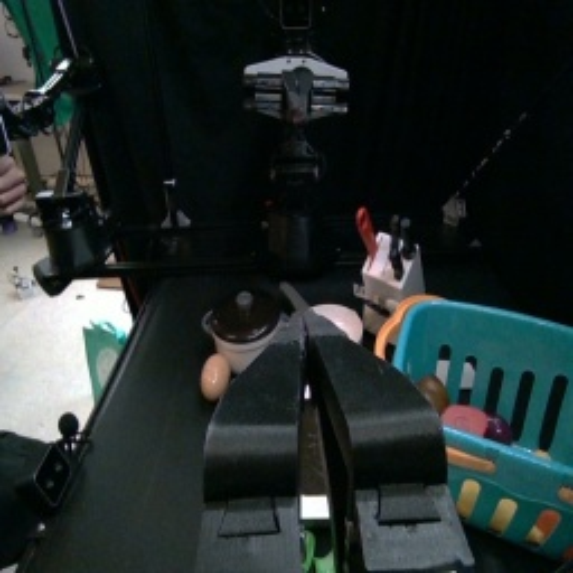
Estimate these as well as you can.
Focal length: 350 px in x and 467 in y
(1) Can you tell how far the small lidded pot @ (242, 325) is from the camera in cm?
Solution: 54 centimeters.
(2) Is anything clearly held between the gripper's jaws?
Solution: No, nothing clearly held
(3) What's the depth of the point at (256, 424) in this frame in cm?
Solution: 7 centimeters.
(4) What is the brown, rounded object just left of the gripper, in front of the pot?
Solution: An egg
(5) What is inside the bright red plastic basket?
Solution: The basket is teal; it holds toy food
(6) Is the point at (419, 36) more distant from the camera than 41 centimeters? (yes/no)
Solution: Yes.
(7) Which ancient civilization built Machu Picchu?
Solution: The Inca
